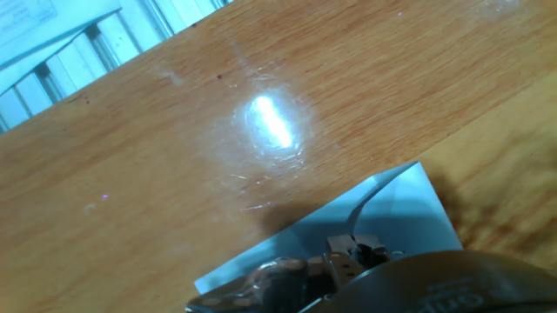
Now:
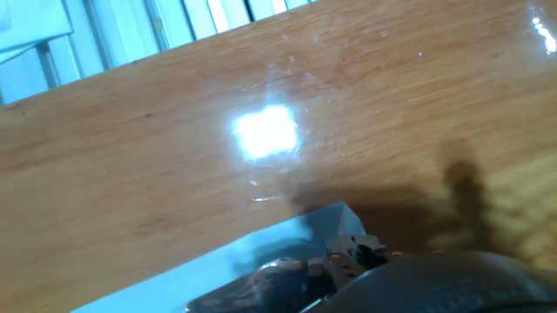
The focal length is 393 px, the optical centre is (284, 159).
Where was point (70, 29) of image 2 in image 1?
[118, 6]
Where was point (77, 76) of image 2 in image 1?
[136, 53]
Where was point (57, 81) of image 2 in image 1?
[115, 62]
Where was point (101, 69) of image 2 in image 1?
[159, 40]
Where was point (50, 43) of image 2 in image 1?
[99, 24]
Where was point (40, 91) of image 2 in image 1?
[100, 76]
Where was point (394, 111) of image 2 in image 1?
[467, 17]
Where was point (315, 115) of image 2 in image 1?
[389, 38]
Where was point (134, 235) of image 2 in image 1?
[234, 201]
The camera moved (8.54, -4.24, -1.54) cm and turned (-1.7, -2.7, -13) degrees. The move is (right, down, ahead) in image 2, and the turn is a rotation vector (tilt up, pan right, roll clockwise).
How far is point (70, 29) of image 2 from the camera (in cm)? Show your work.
In image 1: (118, 6)
Lens distortion: small
Corrected for the turn = (118, 6) rotated by (1.7, 2.7, 13) degrees = (177, -36)
Parallax in x = 177 - 70 = 107 px
Pixels from centre = 177 - 284 = -107 px
Depth = (focal length × move right - pixels from centre × move ahead) / parallax = (393 × 8.54 - (-107) × (-1.54)) / 107 = (3356.22 - 164.78) / 107 = 3191.44 / 107 = 29.8 cm
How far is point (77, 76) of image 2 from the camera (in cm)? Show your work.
In image 1: (136, 53)
Lens distortion: small
Corrected for the turn = (136, 53) rotated by (1.7, 2.7, 13) degrees = (184, 14)
Parallax in x = 184 - 77 = 107 px
Pixels from centre = 184 - 284 = -100 px
Depth = (focal length × move right - pixels from centre × move ahead) / parallax = (393 × 8.54 - (-100) × (-1.54)) / 107 = (3356.22 - 154) / 107 = 3202.22 / 107 = 29.9 cm
